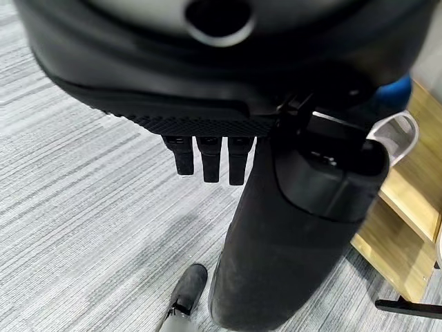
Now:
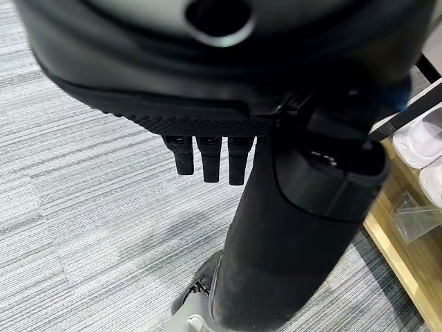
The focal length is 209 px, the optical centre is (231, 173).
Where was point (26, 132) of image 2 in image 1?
out of view
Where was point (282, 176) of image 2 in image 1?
on the gripper
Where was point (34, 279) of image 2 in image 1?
out of view
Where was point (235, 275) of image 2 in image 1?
on the gripper
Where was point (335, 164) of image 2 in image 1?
on the gripper
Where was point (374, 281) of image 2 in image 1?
hidden
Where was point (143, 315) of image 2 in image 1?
out of view
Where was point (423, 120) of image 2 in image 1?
hidden
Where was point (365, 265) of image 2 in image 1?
hidden
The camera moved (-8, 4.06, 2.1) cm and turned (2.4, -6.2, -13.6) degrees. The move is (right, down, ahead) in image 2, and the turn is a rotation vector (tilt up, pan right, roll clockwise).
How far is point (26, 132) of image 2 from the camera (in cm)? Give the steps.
Same point in image 1: out of view, so can't triangulate
Depth by eye ≈ 50.9 cm
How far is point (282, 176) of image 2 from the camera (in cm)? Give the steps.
Same point in image 1: it moves with the camera, so can't triangulate
Depth by eye ≈ 4.8 cm
